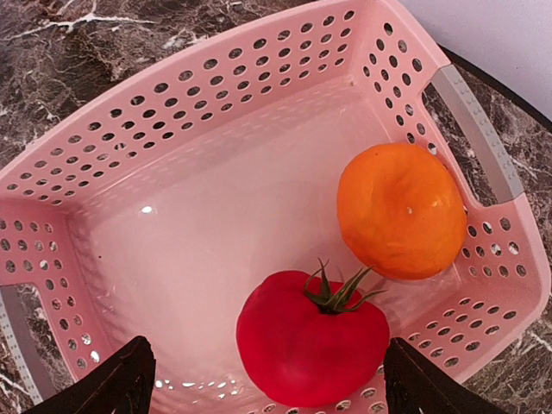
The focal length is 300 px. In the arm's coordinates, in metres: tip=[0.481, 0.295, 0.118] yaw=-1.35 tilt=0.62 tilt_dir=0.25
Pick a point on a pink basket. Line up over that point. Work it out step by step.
Pink basket: at (186, 185)
Going straight down, the gripper lands at: (271, 334)
Error right in the image: about -0.061 m
Error up in the image: about 0.086 m
Image right, in the arm's axes = (cos(yaw), sin(yaw)) = (cos(-1.35), sin(-1.35)) = (0.219, -0.976)
Image up, in the arm's axes = (-sin(yaw), cos(yaw)) = (0.976, 0.219)
Move = error right * image right + error up * image up = -0.061 * (0.219, -0.976) + 0.086 * (0.976, 0.219) = (0.071, 0.078) m
Target = tip + move = (0.481, 0.295) + (0.071, 0.078) = (0.552, 0.373) m
Distance to move = sqrt(0.071^2 + 0.078^2) = 0.105 m
Lined up already (within 0.02 m)? 0.105 >= 0.02, so no
